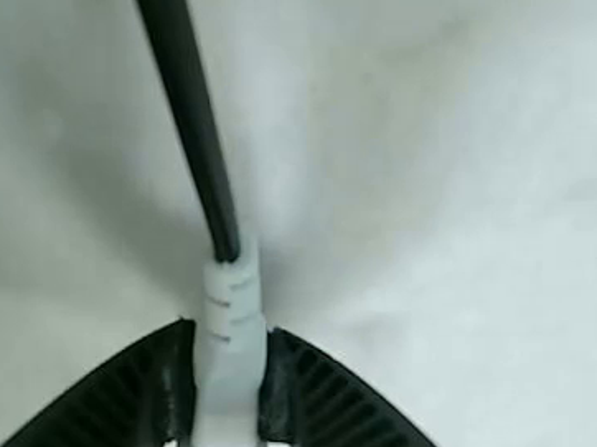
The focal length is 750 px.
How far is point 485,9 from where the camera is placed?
89mm

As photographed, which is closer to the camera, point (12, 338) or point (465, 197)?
point (465, 197)

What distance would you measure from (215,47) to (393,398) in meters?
0.073

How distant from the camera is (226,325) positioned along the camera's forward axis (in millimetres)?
115

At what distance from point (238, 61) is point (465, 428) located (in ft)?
0.268

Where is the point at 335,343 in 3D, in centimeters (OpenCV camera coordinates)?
(0.6, 2.1, 12.9)

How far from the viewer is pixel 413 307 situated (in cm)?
12.1

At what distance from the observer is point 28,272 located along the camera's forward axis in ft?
0.417

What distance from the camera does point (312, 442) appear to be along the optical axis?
10.2 centimetres

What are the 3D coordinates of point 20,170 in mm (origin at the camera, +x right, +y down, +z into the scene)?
(-43, -8, 113)

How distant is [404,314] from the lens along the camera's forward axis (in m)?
0.122

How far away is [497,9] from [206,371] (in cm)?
6.7

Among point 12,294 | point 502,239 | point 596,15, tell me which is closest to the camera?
point 596,15

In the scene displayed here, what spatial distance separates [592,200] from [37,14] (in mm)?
77

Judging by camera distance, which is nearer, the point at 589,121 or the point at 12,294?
the point at 589,121

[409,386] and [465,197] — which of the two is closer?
[465,197]

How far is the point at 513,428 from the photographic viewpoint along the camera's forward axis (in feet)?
0.451

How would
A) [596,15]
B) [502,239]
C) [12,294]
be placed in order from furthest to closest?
[12,294] > [502,239] > [596,15]

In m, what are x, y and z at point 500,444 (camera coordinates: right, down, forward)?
(0.037, 0.041, 0.141)

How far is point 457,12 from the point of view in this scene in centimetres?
8.9

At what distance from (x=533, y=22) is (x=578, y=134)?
1.7 cm

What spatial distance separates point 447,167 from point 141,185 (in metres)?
0.045

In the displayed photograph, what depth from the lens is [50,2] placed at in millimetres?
95
